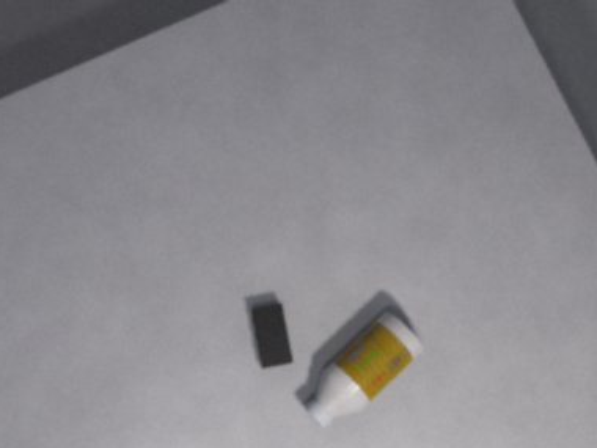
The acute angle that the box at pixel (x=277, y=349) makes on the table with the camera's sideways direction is 79 deg.
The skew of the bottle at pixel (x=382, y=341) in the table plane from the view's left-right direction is 44 deg.
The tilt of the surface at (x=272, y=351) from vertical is 90 deg.
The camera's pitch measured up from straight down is 12 deg.
